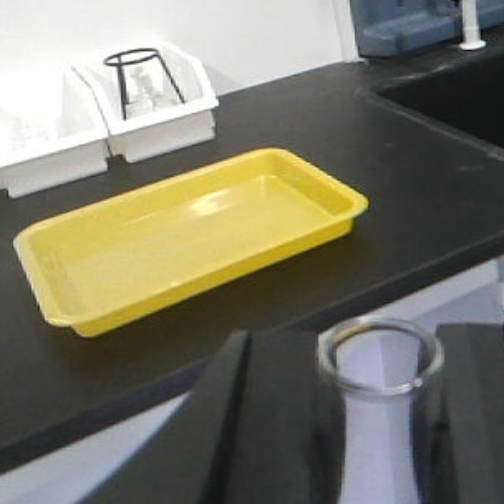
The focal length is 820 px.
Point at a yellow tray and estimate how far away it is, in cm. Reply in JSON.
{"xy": [105, 264], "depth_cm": 89.3}
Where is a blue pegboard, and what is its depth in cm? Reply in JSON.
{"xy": [403, 12], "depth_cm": 152.9}
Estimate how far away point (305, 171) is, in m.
0.967
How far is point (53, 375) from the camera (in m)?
0.715
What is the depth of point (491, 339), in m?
0.113
